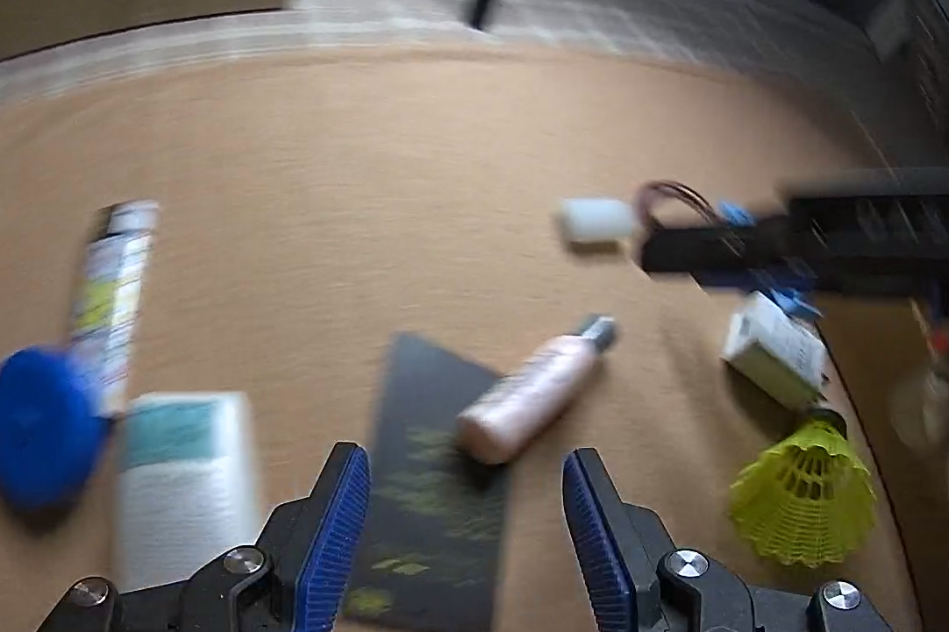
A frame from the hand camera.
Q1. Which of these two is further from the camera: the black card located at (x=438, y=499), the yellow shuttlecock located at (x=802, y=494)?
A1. the yellow shuttlecock

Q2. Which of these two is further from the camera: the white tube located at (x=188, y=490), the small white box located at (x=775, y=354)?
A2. the small white box

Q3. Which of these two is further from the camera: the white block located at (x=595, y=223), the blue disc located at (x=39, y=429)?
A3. the white block

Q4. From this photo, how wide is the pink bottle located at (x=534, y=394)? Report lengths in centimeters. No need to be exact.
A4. 2cm

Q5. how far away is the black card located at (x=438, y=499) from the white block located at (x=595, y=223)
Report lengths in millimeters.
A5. 138mm

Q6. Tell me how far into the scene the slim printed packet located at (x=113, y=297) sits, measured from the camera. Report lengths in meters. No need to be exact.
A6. 0.16m

